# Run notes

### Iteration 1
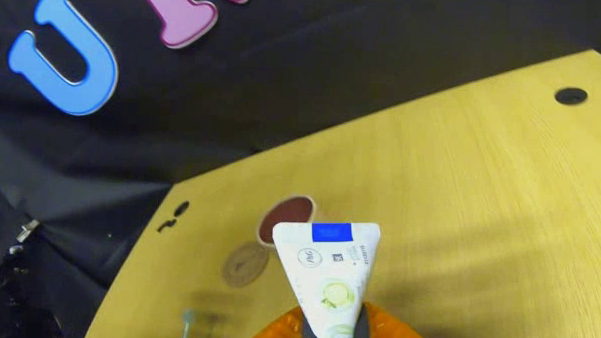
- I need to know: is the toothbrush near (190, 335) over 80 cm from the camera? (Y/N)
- N
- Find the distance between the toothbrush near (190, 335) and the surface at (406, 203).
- 38.9 cm
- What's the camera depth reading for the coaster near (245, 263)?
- 48.3 cm
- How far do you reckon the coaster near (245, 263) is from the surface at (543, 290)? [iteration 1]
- 41.0 cm

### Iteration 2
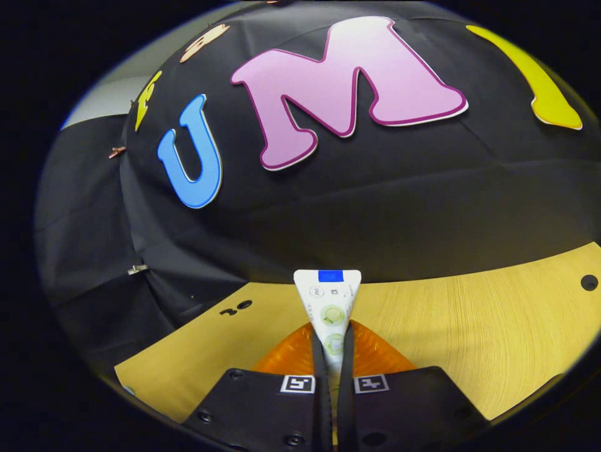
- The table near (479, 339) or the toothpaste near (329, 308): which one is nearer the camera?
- the toothpaste
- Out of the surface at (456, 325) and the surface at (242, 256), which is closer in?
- the surface at (456, 325)
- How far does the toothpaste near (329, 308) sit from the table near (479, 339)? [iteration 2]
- 23.6 cm
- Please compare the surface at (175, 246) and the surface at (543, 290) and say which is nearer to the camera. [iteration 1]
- the surface at (543, 290)
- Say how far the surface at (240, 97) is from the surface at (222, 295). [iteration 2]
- 80.3 cm
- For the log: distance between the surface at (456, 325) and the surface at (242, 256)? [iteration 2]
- 55.3 cm
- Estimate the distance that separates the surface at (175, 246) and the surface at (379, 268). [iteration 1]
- 48.3 cm
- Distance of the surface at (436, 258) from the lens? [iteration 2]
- 29.8 cm
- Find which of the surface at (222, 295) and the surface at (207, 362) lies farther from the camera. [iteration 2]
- the surface at (222, 295)
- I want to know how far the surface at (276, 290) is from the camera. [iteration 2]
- 59.8 cm
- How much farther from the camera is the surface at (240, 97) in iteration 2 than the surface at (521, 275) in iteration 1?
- 9.1 cm
